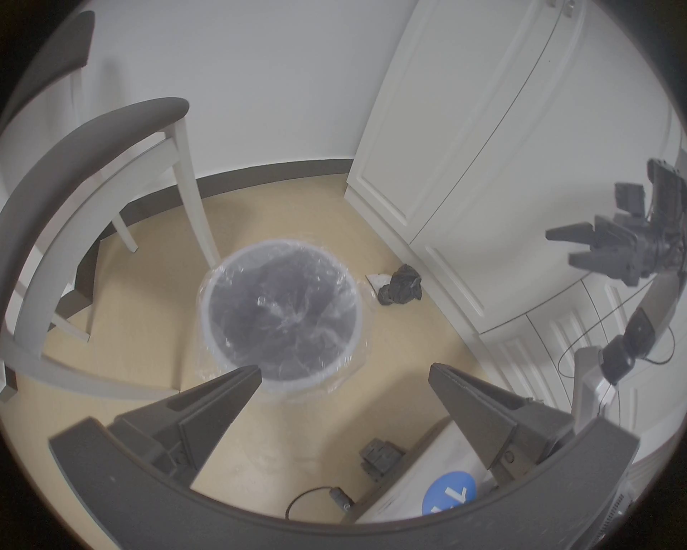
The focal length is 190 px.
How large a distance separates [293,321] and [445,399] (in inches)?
13.07

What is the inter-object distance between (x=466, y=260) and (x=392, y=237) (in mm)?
295

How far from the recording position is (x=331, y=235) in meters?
0.683

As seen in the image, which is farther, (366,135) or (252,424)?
(366,135)

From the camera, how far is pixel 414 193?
1.789 feet

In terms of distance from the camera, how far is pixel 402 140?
491 millimetres

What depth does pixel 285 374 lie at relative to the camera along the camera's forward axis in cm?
20.2

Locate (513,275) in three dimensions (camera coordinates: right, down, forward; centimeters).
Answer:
(46.1, 0.1, 38.8)

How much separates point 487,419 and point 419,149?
0.626 m

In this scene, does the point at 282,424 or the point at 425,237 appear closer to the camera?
the point at 282,424

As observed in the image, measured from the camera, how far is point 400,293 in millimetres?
485

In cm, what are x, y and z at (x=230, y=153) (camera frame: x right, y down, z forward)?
(-42.0, -45.6, 54.5)

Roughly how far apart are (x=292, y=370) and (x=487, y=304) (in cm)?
57.4

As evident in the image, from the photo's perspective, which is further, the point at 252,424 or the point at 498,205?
the point at 498,205

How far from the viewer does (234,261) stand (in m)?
0.251

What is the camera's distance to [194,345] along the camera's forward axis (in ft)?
1.172

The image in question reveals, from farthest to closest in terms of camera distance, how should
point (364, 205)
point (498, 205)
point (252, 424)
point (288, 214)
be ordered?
point (364, 205) → point (288, 214) → point (498, 205) → point (252, 424)

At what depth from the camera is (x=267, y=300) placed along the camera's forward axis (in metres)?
0.365

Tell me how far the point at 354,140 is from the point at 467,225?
2.387 ft

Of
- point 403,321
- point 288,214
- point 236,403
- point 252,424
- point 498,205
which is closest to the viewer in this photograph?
point 236,403

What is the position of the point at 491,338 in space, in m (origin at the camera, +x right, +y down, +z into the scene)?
(0.483, 0.205, 0.484)

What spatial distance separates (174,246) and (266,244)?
18.35 inches

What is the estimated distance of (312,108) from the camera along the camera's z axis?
57.1 centimetres
